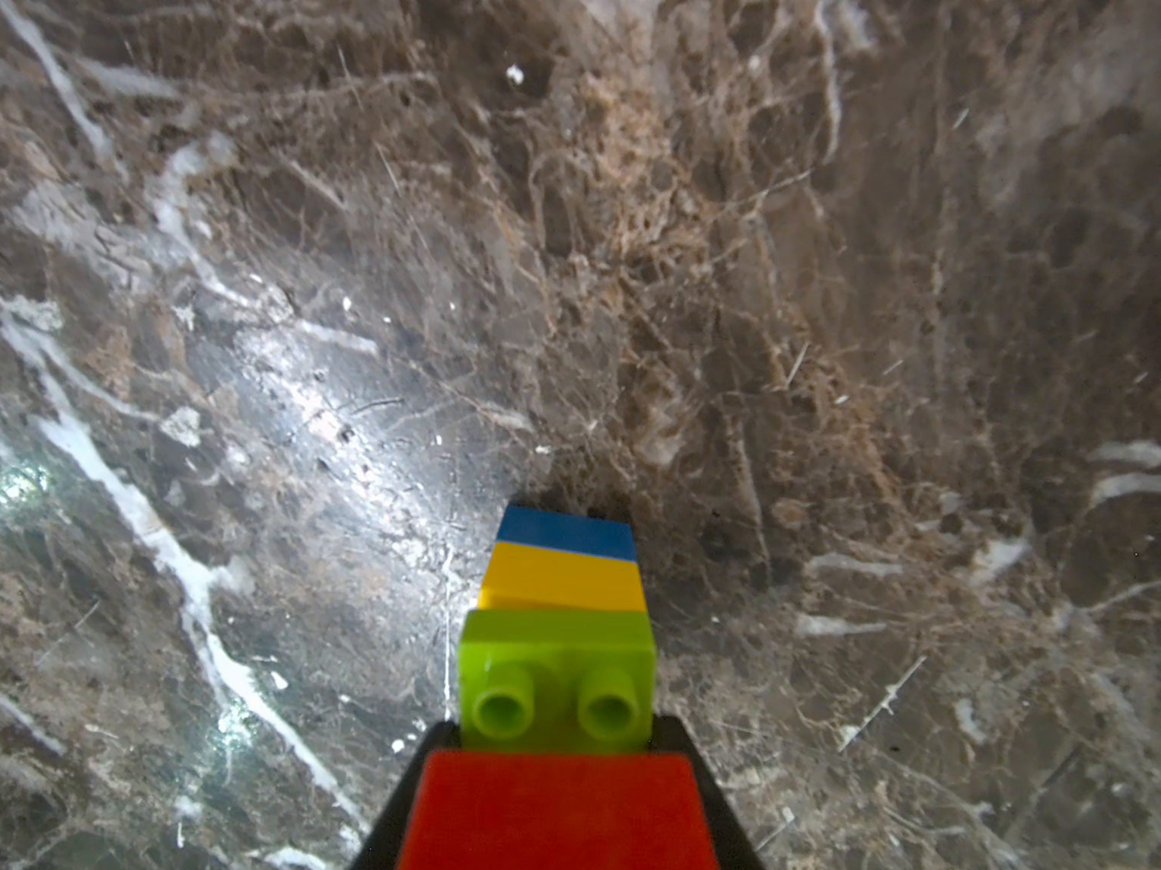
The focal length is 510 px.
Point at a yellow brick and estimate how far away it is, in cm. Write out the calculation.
Location: (535, 578)
Edge pixels: (485, 575), (640, 577)
Size in pixels = √((640 - 485)² + (577 - 575)²) = 155 px
Actual size ≈ 3.1 cm
Depth = focal length · actual size / size in pixels = 510 · 3.1 / 155 = 10.2 cm
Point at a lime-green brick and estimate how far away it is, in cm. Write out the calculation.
Location: (555, 670)
Edge pixels: (459, 681), (653, 681)
Size in pixels = 653 - 459 = 194 px
Actual size ≈ 3.1 cm
Depth = focal length · actual size / size in pixels = 510 · 3.1 / 194 = 8.1 cm
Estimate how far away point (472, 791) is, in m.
0.063
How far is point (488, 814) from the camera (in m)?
0.061
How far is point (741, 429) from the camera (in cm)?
12.3
